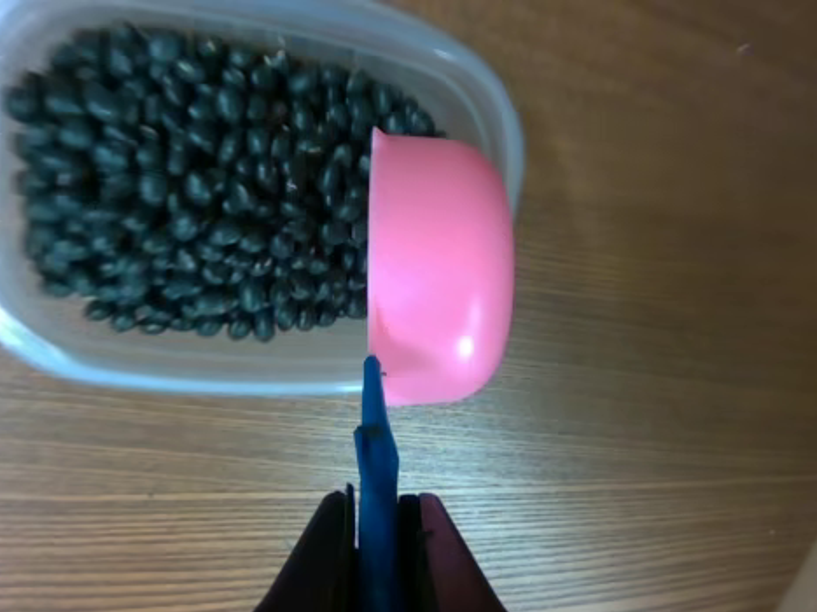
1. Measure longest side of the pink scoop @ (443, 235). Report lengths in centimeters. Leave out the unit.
7.5
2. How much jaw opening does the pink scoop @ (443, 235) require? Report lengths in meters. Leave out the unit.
0.041
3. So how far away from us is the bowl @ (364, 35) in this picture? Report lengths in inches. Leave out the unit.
6.2
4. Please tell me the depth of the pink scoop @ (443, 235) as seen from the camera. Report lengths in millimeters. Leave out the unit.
152
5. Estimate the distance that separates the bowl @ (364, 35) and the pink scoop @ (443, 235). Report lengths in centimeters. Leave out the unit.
6.0
